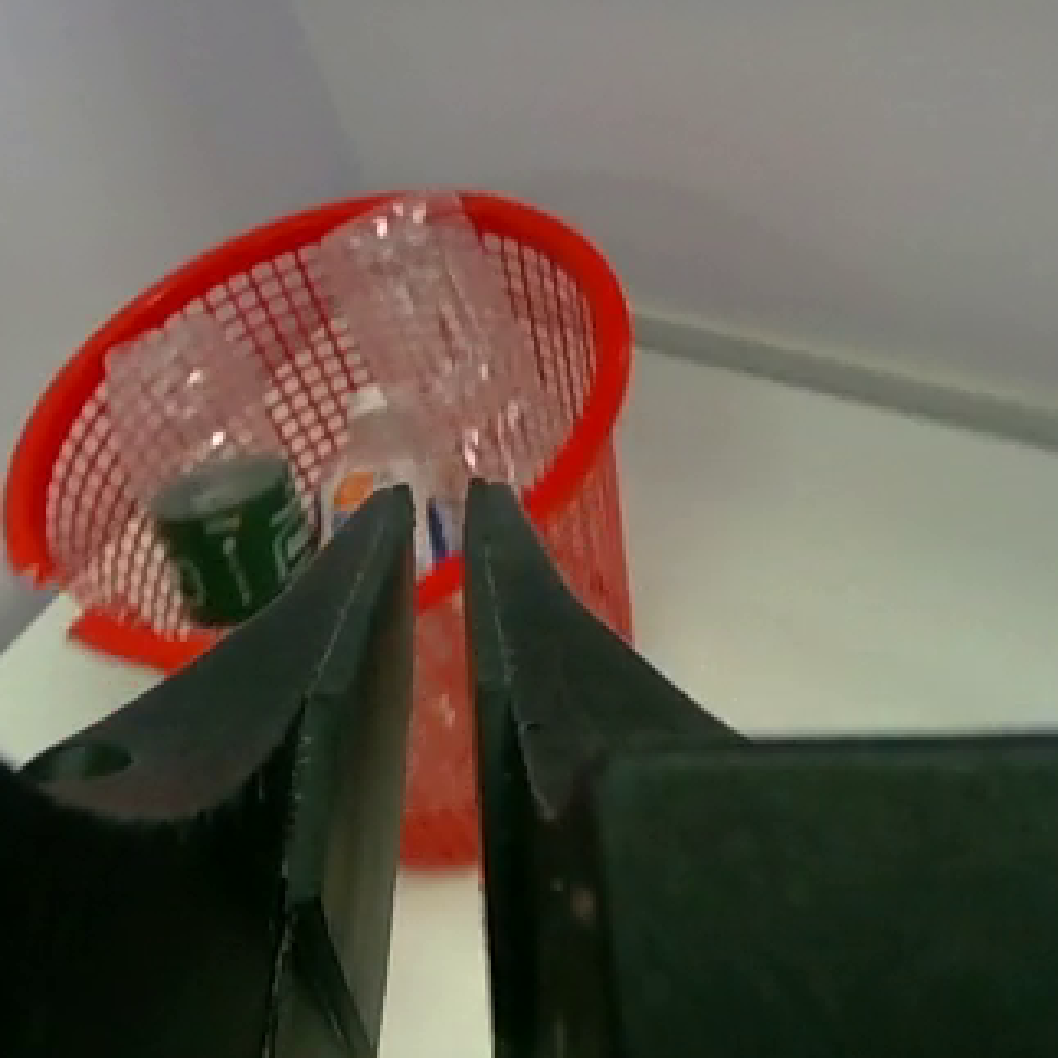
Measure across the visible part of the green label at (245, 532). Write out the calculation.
Real span ~ 5.8 cm
Edge pixels: (171, 562), (302, 510)
Span in pixels = sqrt((302 - 171)**2 + (562 - 510)**2) = 141 px
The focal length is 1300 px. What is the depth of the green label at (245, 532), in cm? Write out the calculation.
Depth = focal length * real span / span in pixels = 1300 * 5.8 / 141 = 53.5 cm
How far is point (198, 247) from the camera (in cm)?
83.0
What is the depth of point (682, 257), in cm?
78.0
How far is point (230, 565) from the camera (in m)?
0.53
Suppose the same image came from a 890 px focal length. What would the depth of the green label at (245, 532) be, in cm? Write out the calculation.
Depth = focal length * real span / span in pixels = 890 * 5.8 / 141 = 36.6 cm
